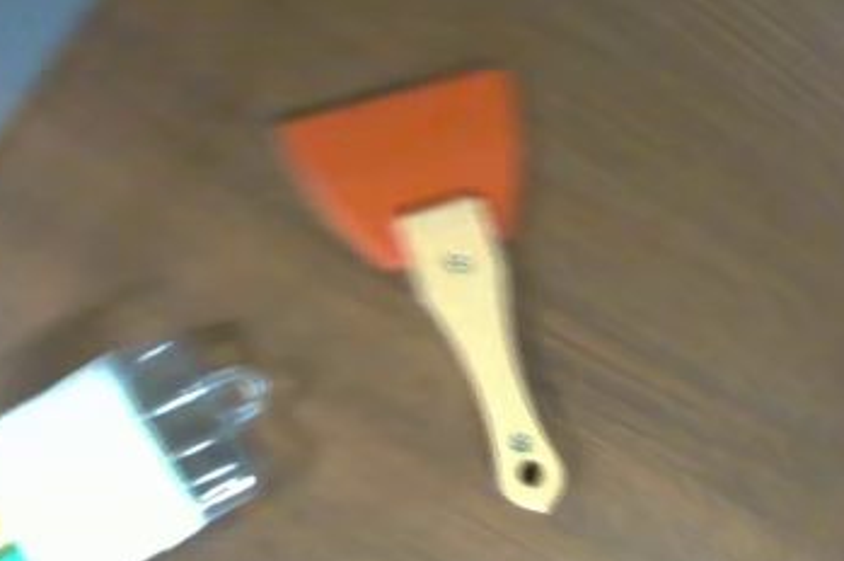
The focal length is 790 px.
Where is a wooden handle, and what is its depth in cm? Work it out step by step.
Location: (460, 274)
Opposite edges: (437, 207), (538, 512)
Size in the image = √((538 - 437)² + (512 - 207)²) = 321 px
Real size ≈ 12.8 cm
Depth = focal length · real size / size in the image = 790 · 12.8 / 321 = 31.5 cm
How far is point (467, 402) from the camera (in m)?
0.326
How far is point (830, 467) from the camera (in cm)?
35.6
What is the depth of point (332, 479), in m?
0.314
